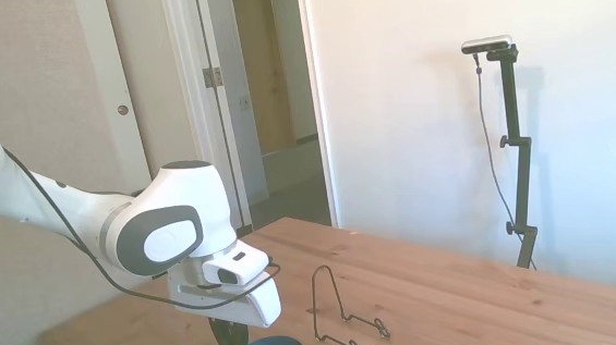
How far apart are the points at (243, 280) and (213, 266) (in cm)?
5.1
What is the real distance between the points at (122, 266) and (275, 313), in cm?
22.2
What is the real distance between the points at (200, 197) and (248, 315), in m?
0.192
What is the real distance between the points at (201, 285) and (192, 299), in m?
0.060
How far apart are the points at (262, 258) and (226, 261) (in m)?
0.052
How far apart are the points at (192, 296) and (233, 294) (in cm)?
8.8
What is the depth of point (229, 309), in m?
0.655
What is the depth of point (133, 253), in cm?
52.3
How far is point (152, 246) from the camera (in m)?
0.532
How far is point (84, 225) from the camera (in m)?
0.579
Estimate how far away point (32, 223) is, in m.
0.538
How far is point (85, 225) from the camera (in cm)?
57.8
